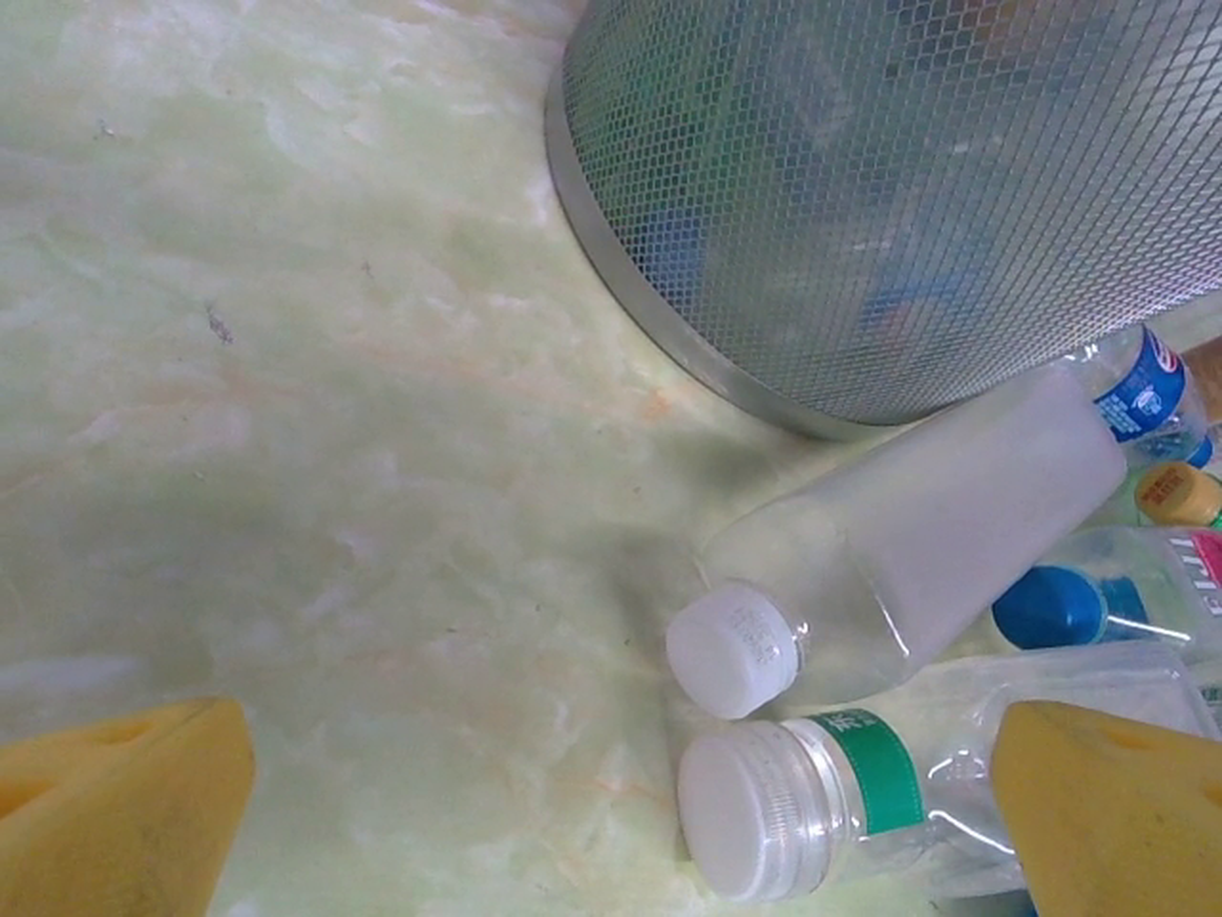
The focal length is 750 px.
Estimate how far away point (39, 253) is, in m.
0.174
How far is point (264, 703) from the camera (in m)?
0.161
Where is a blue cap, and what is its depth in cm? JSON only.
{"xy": [1054, 606], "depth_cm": 25.4}
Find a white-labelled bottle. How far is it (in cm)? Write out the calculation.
Pixel: (842, 583)
Endpoints: (847, 466), (943, 649)
Apparent size = sqrt((943 - 847)**2 + (649 - 466)**2) = 207 px
Actual size ~ 5.5 cm
Distance from the camera = focal length * actual size / apparent size = 750 * 5.5 / 207 = 19.9 cm
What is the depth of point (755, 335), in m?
0.241
